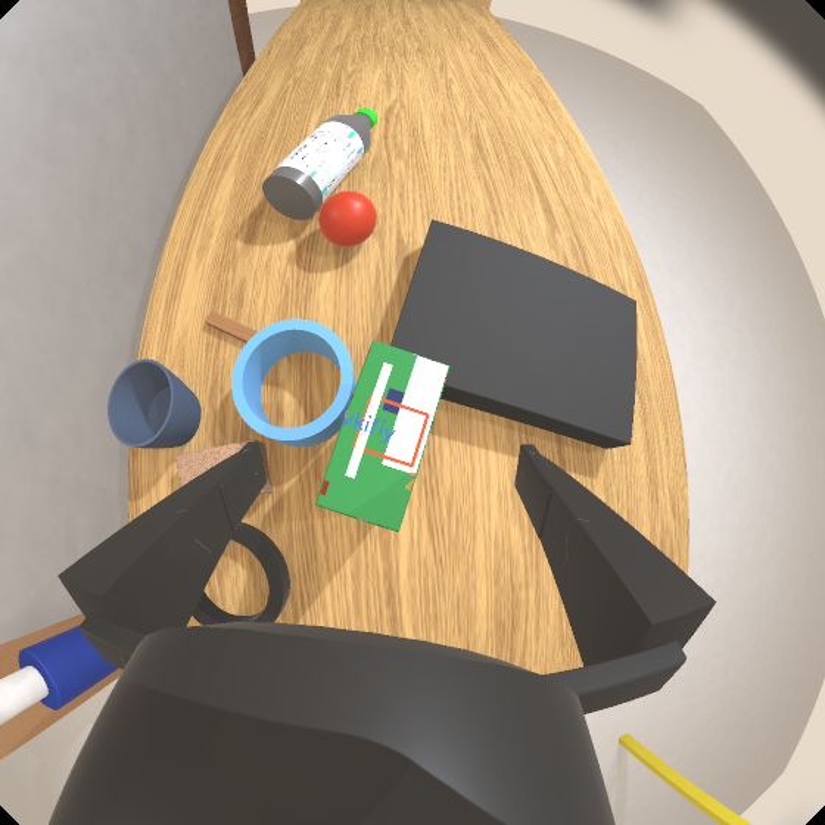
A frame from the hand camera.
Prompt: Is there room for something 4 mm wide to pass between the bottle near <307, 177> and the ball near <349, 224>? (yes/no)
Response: yes

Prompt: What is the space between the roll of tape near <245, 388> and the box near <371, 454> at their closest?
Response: ~12 mm

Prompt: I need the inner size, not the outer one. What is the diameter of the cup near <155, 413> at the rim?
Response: ~65 mm

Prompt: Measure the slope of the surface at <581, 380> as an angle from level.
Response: ~0 degrees

